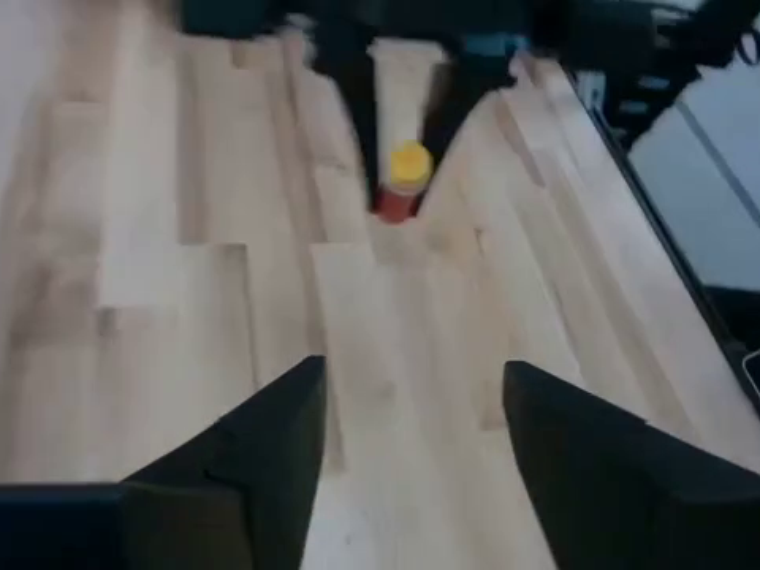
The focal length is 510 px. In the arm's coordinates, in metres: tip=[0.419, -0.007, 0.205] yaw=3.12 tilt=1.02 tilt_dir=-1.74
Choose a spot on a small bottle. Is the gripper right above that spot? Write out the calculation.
Small bottle: at (409, 159)
Where the gripper would land: (308, 551)
Error right in the image: about 0.012 m
Error up in the image: about 0.108 m
Image right, in the arm's axes = (cos(yaw), sin(yaw)) = (cos(3.12), sin(3.12)) = (-1.000, 0.022)
Image up, in the arm's axes = (-sin(yaw), cos(yaw)) = (-0.022, -1.000)
Move = error right * image right + error up * image up = 0.012 * (-1.000, 0.022) + 0.108 * (-0.022, -1.000) = (-0.014, -0.108) m
New position = tip + move = (0.419, -0.007) + (-0.014, -0.108) = (0.405, -0.115) m
Length of the move = sqrt((-0.014)^2 + (-0.108)^2) = 0.109 m
Lined up (within 0.02 m)? 0.109 >= 0.02, so no
